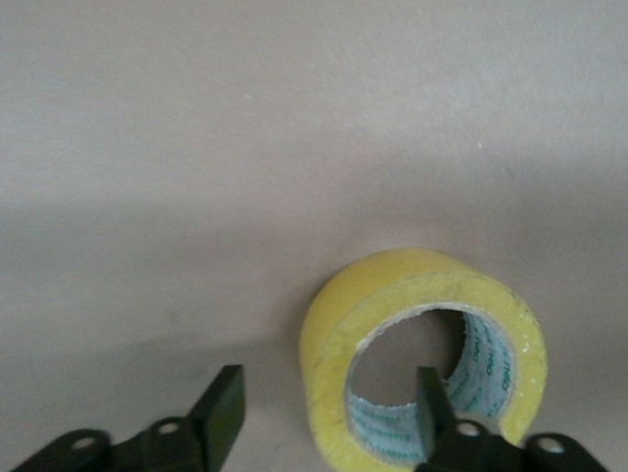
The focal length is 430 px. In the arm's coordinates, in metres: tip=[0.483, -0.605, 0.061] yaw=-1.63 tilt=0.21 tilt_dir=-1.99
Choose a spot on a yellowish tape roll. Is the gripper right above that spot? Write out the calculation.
Yellowish tape roll: pixel (375, 302)
Going straight down, the gripper lands at: (327, 396)
Offset right in the image ~ 0.020 m
Offset up in the image ~ 0.037 m
Image right, in the arm's axes = (cos(yaw), sin(yaw)) = (cos(-1.63), sin(-1.63)) = (-0.059, -0.998)
Image up, in the arm's axes = (-sin(yaw), cos(yaw)) = (0.998, -0.059)
Move = offset right * image right + offset up * image up = 0.020 * (-0.059, -0.998) + 0.037 * (0.998, -0.059) = (0.036, -0.022) m
Target = tip + move = (0.483, -0.605) + (0.036, -0.022) = (0.519, -0.627) m
Length of the move = sqrt(0.036**2 + (-0.022)**2) = 0.042 m
Lined up (within 0.02 m)? 0.042 >= 0.02, so no
